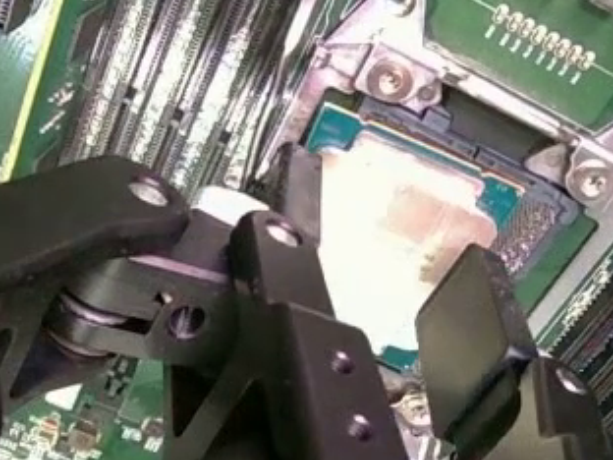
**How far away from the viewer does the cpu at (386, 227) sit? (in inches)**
About 6.5 in.

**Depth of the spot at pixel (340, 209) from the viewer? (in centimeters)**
Maybe 16.3 cm.

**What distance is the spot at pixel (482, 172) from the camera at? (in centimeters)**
Close to 16.1 cm.

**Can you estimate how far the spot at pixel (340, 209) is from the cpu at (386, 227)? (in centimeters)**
Looks like 1.0 cm.

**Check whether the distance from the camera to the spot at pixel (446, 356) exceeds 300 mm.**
no

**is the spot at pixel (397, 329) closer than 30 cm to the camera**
yes

